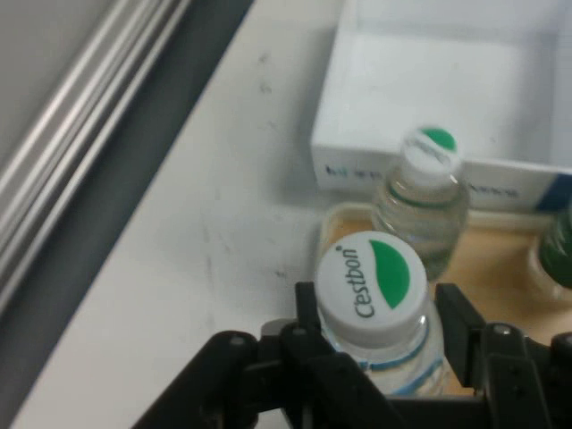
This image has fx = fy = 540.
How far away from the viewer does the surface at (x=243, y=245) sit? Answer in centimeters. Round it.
48

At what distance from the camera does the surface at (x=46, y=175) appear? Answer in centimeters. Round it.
59

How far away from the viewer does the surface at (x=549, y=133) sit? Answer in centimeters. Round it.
47

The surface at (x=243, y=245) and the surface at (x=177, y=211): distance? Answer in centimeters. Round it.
7

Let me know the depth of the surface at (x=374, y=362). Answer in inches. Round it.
6

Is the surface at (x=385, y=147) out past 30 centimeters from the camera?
yes

